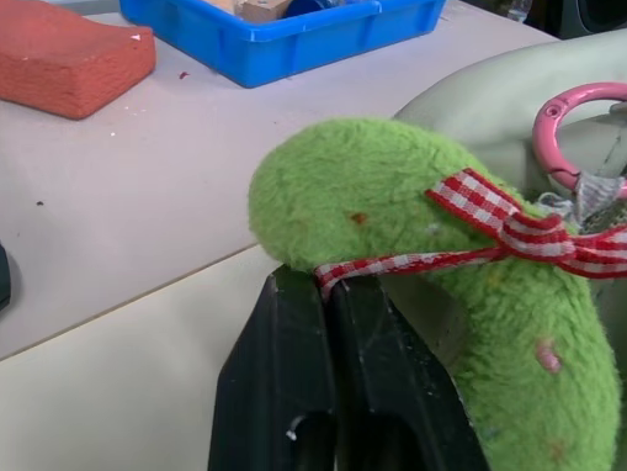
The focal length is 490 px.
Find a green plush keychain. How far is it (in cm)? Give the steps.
Location: (340, 197)
Opposite edges: (347, 119), (619, 409)
Span in pixels = sqrt((619 - 347)^2 + (409 - 119)^2) = 398 px
Physical span: about 6.5 cm
Distance = focal length * physical span / span in pixels = 490 * 6.5 / 398 = 8.0 cm
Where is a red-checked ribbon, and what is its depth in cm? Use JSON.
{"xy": [622, 250], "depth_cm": 7.0}
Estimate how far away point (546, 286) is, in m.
0.076
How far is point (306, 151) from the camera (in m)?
0.090
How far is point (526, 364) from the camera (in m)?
0.076
